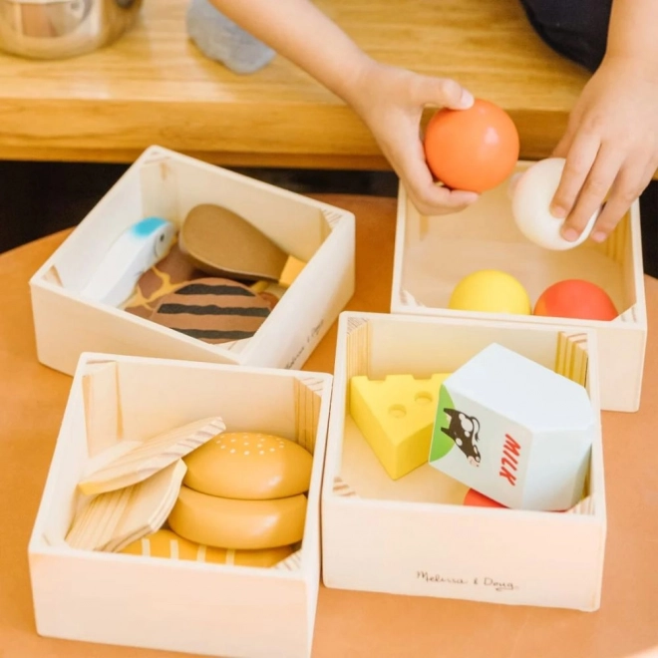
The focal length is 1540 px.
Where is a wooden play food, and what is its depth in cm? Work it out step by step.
Pixel: (203, 553)
Edges: (122, 549), (291, 553)
Apparent span = sqrt((291 - 122)^2 + (553 - 549)^2) = 169 px
Actual span: about 7.5 cm
Distance from the camera = focal length * actual span / apparent span = 1540 * 7.5 / 169 = 68.3 cm
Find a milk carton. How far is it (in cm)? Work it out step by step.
Pixel: (514, 431)
Edges: (445, 381), (584, 485)
Apparent span = sqrt((584 - 445)^2 + (485 - 381)^2) = 174 px
Actual span: about 7.7 cm
Distance from the camera = focal length * actual span / apparent span = 1540 * 7.7 / 174 = 68.1 cm
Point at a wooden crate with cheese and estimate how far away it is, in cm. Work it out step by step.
Pixel: (433, 503)
Edges: (352, 312), (534, 605)
Apparent span = sqrt((534 - 352)^2 + (605 - 312)^2) = 345 px
Actual span: about 15.5 cm
Distance from the camera = focal length * actual span / apparent span = 1540 * 15.5 / 345 = 69.2 cm
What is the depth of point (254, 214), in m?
0.862
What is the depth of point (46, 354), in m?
0.809
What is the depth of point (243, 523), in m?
0.677
